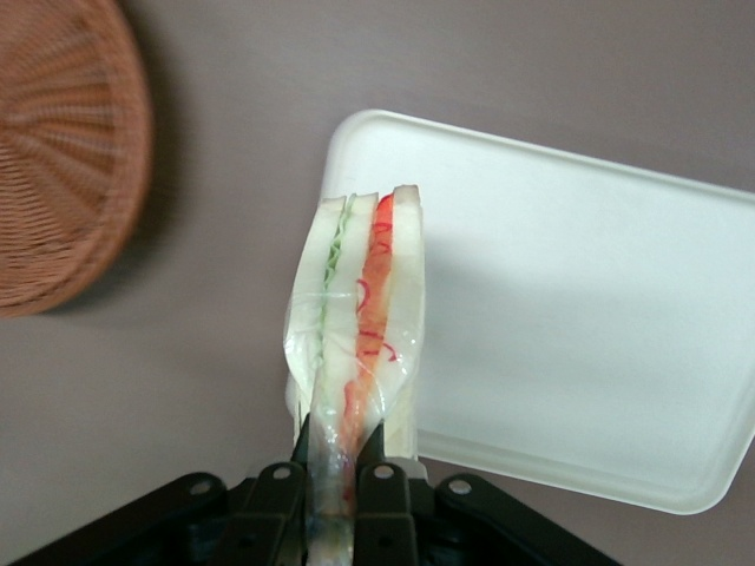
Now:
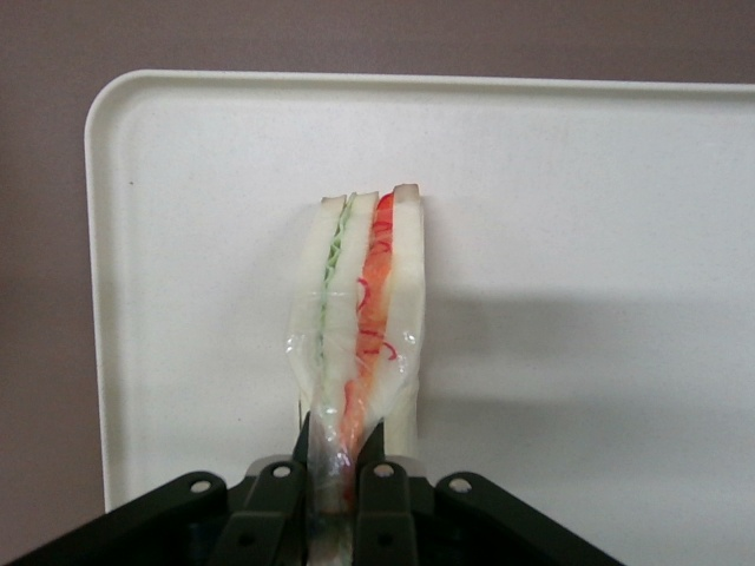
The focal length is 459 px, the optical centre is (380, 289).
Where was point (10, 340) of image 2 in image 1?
[235, 265]
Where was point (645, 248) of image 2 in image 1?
[670, 277]
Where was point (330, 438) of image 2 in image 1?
moved
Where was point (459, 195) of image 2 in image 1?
[563, 224]
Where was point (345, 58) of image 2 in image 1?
[509, 122]
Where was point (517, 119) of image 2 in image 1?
[610, 183]
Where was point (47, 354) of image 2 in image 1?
[260, 278]
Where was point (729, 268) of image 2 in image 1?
[718, 299]
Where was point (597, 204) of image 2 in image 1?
[647, 245]
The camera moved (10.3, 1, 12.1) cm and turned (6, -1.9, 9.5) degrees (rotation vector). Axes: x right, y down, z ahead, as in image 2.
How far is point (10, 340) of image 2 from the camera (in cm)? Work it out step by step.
Match in image 1: (235, 265)
Lens distortion: small
With the camera's turn undone = (235, 265) rotated by (-6, 1.9, -9.5) degrees = (253, 336)
Disparity in x = 253 − 10 = 243 px
Pixels from centre = 253 − 380 = -127 px
Depth = (focal length × move right − pixels from centre × move ahead) / disparity = (459 × 10.3 − (-127) × 12.1) / 243 = (4727.7 − (-1536.7)) / 243 = 6264.4 / 243 = 25.8 cm
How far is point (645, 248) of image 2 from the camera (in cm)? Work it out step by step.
Match in image 1: (670, 277)
Lens distortion: small
With the camera's turn undone = (670, 277) rotated by (-6, 1.9, -9.5) degrees = (689, 275)
Disparity in x = 689 − 645 = 44 px
Pixels from centre = 689 − 380 = 309 px
Depth = (focal length × move right − pixels from centre × move ahead) / disparity = (459 × 10.3 − 309 × 12.1) / 44 = (4727.7 − 3738.9) / 44 = 988.8 / 44 = 22.5 cm
